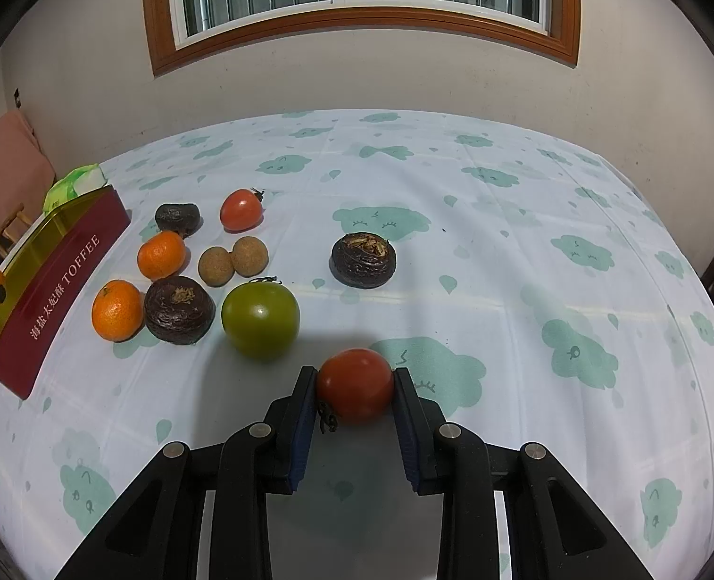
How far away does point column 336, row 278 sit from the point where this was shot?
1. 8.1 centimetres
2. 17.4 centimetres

2. 17.4 centimetres

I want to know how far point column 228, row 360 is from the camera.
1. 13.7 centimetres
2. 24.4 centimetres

1. 13.7 centimetres

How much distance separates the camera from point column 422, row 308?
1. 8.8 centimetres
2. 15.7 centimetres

2. 15.7 centimetres

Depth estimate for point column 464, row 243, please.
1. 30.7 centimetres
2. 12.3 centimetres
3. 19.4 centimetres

3. 19.4 centimetres

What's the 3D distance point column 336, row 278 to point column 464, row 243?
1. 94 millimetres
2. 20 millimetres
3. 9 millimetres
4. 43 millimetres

1. 94 millimetres

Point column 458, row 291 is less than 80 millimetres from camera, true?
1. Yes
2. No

2. No

